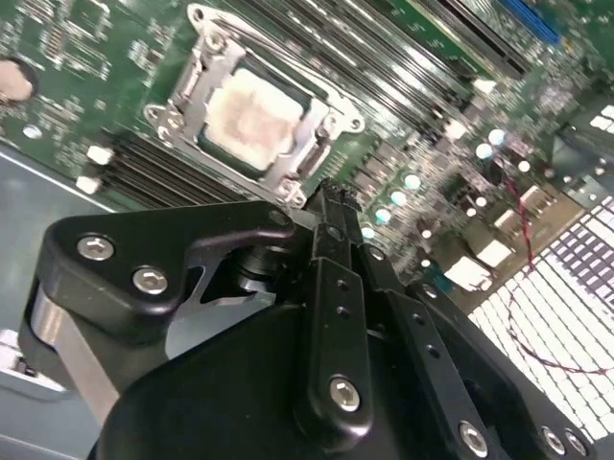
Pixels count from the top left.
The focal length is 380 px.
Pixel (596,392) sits 5.9 inches from the camera.
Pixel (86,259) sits 2.6 inches from the camera.
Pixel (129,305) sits 2.5 inches from the camera.
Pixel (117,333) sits 2.6 inches from the camera.
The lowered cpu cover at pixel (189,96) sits 7.6 inches from the camera.
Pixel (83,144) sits 8.4 inches from the camera.
